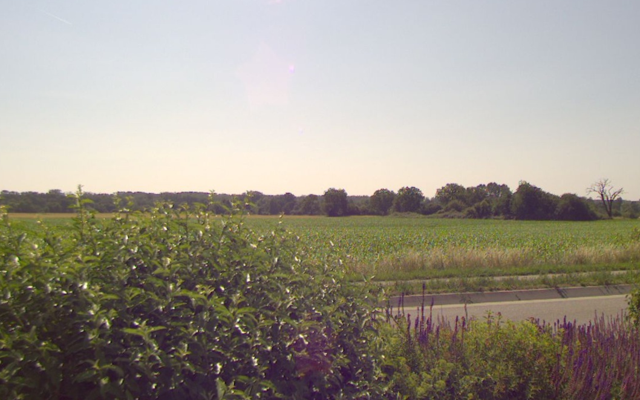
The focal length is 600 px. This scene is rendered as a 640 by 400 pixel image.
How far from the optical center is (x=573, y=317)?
27.3 feet

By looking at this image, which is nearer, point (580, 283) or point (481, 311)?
point (481, 311)

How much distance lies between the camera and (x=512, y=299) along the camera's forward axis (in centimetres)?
1032

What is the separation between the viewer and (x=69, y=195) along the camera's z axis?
2.20 metres

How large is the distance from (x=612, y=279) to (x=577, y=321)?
4.66 m

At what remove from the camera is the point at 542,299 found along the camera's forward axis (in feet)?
33.2

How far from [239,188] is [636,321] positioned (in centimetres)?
394

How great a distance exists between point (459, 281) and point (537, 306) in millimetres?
1819

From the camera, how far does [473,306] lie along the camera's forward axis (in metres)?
9.26

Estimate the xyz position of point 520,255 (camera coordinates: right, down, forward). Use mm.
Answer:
(5731, 1517, 17178)

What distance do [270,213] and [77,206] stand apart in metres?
0.85

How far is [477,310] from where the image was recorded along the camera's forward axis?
8795 millimetres

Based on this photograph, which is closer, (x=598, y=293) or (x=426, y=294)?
(x=426, y=294)

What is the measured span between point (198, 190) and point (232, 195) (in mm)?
186

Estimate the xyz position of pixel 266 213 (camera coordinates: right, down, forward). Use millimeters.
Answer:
(-243, 58, 2695)

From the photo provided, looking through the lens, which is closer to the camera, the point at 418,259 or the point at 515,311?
the point at 515,311

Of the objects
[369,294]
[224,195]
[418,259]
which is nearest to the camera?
[224,195]

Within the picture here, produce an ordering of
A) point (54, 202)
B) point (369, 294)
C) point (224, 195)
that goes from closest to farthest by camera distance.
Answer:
1. point (54, 202)
2. point (224, 195)
3. point (369, 294)

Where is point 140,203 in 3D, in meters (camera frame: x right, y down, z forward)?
(-0.83, 0.01, 2.75)

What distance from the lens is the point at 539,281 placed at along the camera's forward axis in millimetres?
11389

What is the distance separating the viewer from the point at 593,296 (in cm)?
1046

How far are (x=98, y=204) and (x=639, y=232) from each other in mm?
22527

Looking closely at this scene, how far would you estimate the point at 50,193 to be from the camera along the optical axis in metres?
2.22
